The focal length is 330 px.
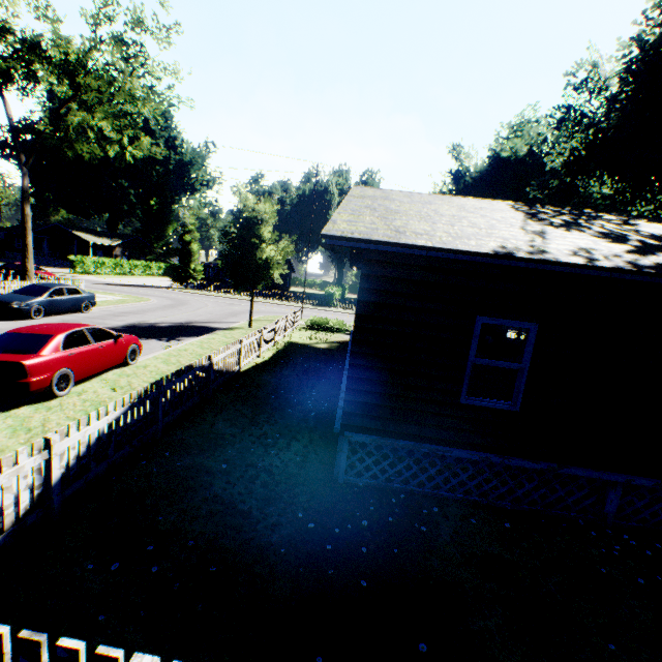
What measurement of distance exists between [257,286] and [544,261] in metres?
17.3

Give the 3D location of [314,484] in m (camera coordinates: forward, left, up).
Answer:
(6.30, 0.31, -2.92)

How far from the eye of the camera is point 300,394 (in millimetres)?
10805

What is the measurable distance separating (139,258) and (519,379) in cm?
7116

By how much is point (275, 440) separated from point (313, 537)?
9.71 ft

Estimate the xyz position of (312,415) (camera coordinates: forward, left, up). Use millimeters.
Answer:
(9352, 511, -2382)

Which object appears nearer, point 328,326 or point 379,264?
point 379,264

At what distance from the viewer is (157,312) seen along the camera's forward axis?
73.7 feet

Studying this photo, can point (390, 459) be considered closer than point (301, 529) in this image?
No

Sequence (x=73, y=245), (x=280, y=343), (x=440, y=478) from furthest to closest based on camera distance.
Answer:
1. (x=73, y=245)
2. (x=280, y=343)
3. (x=440, y=478)

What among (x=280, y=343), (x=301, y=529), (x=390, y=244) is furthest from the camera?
(x=280, y=343)

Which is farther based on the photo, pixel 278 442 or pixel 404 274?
pixel 278 442

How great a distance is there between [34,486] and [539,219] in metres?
10.3

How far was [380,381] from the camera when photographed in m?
6.07

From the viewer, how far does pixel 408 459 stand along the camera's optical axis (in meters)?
6.34

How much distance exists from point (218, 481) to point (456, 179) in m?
73.4

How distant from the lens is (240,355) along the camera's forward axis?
12008mm

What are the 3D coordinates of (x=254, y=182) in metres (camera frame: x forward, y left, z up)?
(72.62, 16.68, 32.57)

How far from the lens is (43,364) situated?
7793 mm

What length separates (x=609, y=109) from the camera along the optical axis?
814 inches

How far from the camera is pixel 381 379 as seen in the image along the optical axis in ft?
19.9

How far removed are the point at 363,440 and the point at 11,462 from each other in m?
5.02

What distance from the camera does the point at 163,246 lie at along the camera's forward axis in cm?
6744
